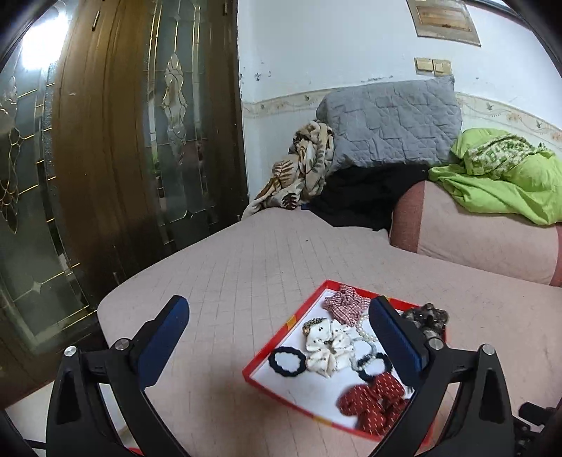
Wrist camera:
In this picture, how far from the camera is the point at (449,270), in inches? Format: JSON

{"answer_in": 18}

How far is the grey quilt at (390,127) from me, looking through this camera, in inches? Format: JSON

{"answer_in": 25}

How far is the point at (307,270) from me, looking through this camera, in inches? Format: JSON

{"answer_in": 20}

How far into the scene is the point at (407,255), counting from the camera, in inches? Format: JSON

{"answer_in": 22}

